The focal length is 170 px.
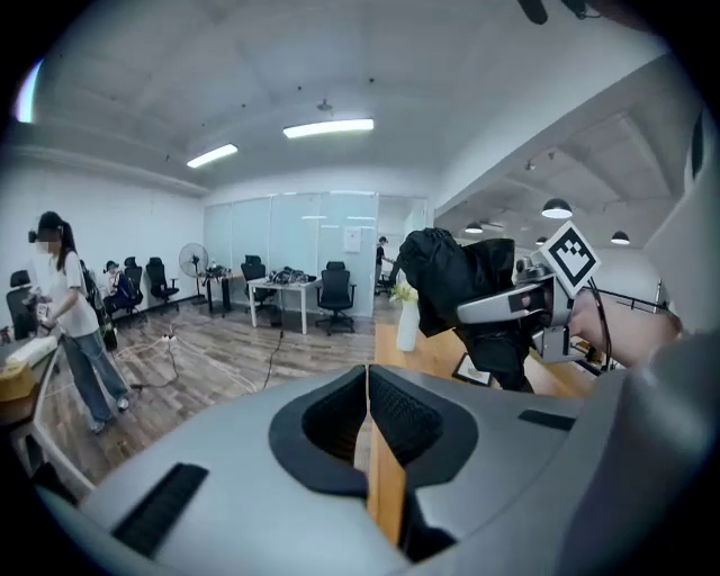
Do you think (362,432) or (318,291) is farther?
(318,291)

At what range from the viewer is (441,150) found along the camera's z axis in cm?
256.6

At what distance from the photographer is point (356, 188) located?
3038mm

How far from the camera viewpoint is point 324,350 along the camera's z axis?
2096 millimetres

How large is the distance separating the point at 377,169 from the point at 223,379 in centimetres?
397.9

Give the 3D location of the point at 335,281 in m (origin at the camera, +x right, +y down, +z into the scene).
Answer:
(-0.482, -0.069, 3.025)

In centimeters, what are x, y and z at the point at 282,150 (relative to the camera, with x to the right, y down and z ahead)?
(-173.6, -296.2, 292.1)

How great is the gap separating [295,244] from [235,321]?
1.865m

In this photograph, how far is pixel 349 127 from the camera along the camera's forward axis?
175.1 centimetres

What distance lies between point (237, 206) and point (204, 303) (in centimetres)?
242.2

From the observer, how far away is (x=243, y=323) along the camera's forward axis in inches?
100.73

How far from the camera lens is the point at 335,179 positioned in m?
3.026

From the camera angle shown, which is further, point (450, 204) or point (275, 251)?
point (275, 251)

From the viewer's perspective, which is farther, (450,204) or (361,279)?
(361,279)

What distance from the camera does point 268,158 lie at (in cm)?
295.8

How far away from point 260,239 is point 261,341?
2.308 m

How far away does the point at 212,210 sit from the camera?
3.223m
